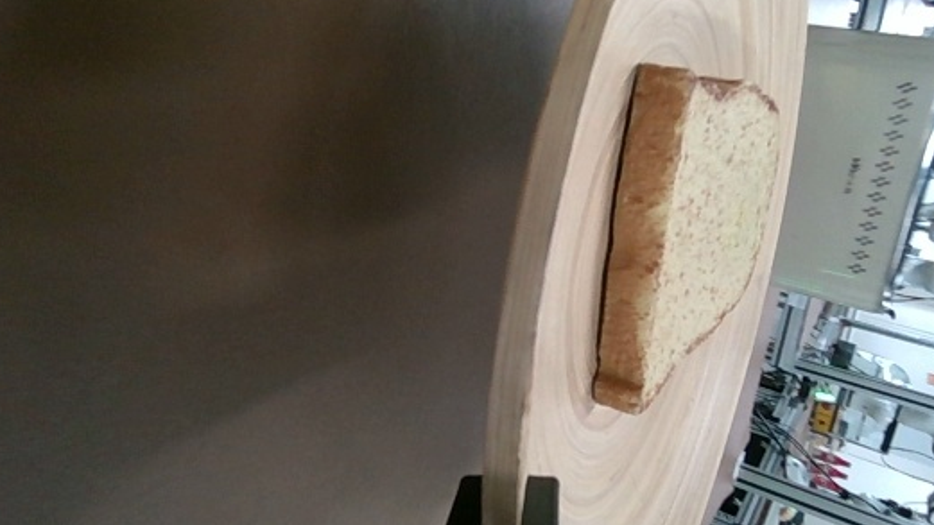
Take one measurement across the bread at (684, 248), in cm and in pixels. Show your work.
Physical size ≈ 9.6 cm
Opposite edges: (664, 383), (711, 80)
Size in pixels = sqrt((711 - 664)^2 + (383 - 80)^2) = 307 px
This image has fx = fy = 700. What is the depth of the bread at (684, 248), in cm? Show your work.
Depth = focal length * physical size / size in pixels = 700 * 9.6 / 307 = 21.9 cm
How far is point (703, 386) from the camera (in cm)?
31.6
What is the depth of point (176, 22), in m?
0.17
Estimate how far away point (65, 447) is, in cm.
17.1
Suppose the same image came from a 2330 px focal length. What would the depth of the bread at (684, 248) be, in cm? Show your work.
Depth = focal length * physical size / size in pixels = 2330 * 9.6 / 307 = 72.9 cm
